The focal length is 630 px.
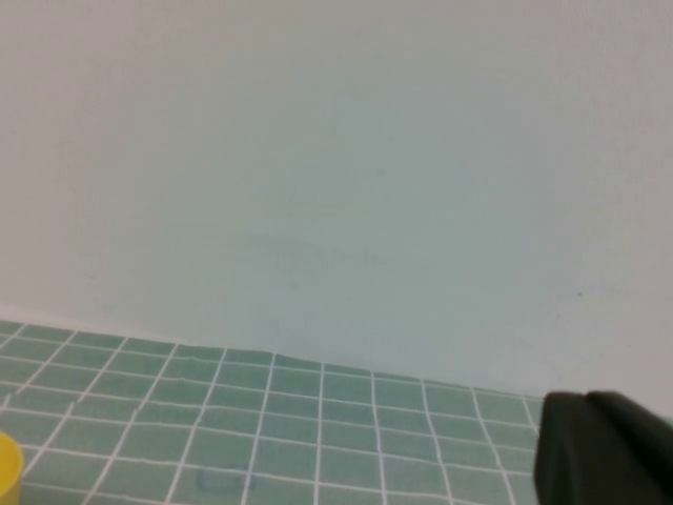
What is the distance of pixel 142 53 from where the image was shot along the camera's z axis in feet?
1.775

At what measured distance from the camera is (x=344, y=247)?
590mm

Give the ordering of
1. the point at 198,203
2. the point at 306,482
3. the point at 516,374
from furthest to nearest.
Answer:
1. the point at 516,374
2. the point at 198,203
3. the point at 306,482

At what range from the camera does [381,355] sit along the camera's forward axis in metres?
0.625

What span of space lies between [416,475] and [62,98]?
1.420 ft

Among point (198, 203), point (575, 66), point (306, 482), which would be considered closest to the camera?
point (306, 482)

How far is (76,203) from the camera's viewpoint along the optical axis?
590 millimetres

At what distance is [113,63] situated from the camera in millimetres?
546

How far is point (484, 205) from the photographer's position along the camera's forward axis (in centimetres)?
57.0

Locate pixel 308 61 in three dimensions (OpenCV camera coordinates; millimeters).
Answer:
(-16, -167, 535)

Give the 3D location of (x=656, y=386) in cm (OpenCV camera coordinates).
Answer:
(31.8, 12.2, 62.0)

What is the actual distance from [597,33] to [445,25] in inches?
4.83

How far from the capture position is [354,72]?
1.759 feet

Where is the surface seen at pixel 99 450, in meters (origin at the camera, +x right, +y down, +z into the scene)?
(-0.162, 0.135, 0.455)

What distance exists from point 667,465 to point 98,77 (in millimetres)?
556

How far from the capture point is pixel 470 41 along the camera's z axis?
0.524 meters

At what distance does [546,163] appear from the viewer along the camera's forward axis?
55.5 centimetres

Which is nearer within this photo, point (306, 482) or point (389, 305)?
point (306, 482)

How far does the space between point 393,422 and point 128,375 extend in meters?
0.235

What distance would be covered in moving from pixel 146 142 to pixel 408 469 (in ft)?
1.166

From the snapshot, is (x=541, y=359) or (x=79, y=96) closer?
(x=79, y=96)

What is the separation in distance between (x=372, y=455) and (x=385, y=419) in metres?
0.056

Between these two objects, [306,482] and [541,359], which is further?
[541,359]
